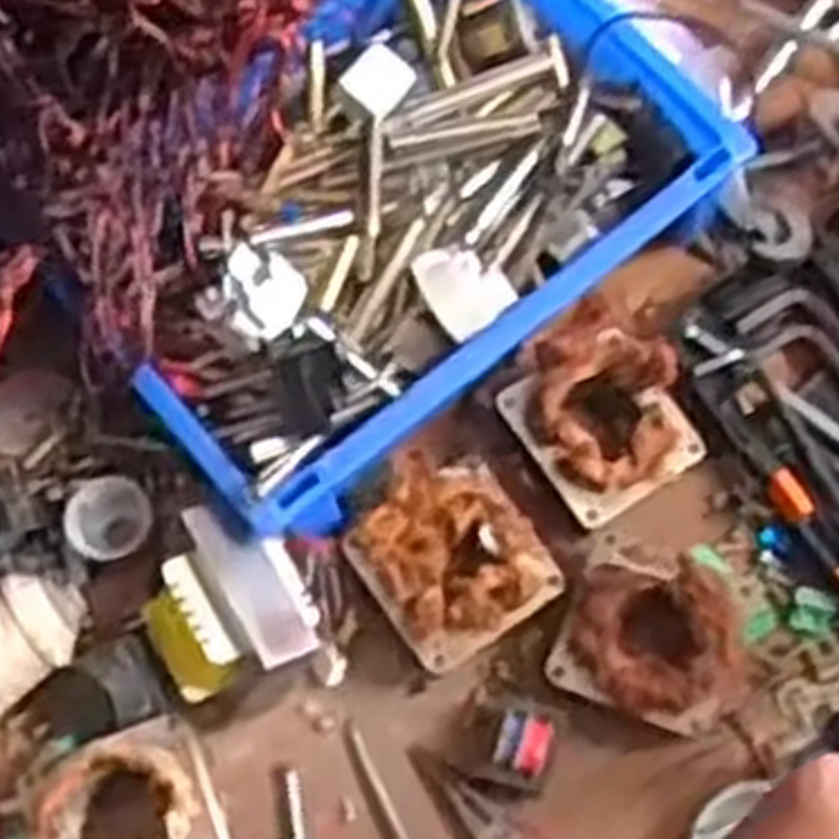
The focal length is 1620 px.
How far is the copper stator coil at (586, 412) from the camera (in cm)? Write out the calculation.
Opposite edges: (547, 329), (663, 486)
Physical size ~ 9.9 cm
Size in the image = sqrt((663 - 547)**2 + (486 - 329)**2) = 195 px
Depth = focal length * physical size / size in the image = 1620 * 9.9 / 195 = 82.2 cm
